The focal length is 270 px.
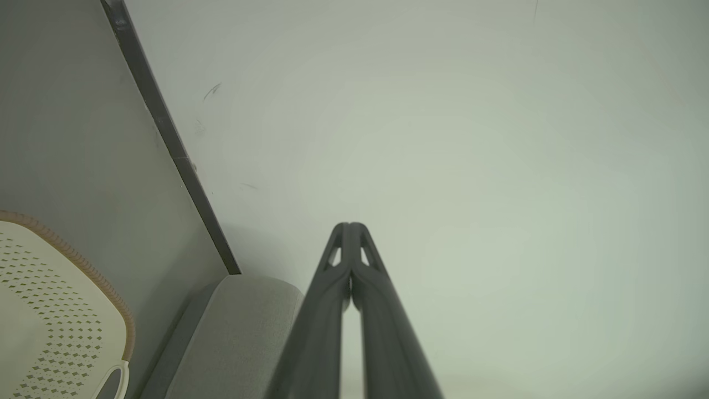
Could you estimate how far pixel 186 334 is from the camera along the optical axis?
2.108 ft

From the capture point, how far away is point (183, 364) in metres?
0.59

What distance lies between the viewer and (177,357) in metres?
0.61

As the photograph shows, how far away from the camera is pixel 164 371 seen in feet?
1.95
